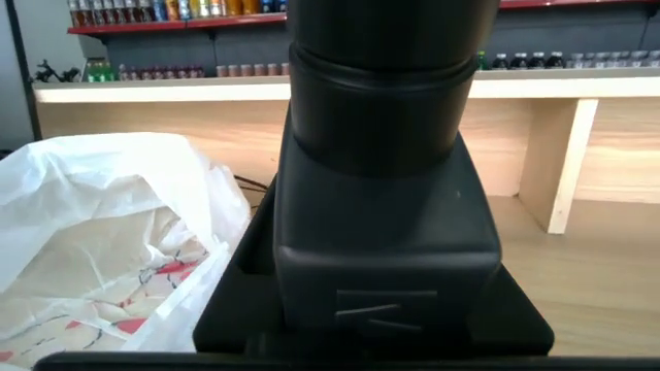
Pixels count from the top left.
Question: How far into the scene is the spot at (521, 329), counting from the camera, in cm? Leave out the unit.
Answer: 6.6

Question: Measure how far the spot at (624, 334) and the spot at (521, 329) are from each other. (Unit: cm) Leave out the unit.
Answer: 29.1

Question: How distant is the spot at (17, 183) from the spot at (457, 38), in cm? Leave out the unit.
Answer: 42.6

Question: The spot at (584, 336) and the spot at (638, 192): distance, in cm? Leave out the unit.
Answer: 29.4

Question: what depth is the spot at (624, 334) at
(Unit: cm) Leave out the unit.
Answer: 26.2

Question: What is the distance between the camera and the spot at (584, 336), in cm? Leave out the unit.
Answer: 26.1

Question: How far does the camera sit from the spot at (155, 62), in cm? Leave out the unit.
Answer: 209.0

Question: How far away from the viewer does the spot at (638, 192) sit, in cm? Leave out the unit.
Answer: 43.6

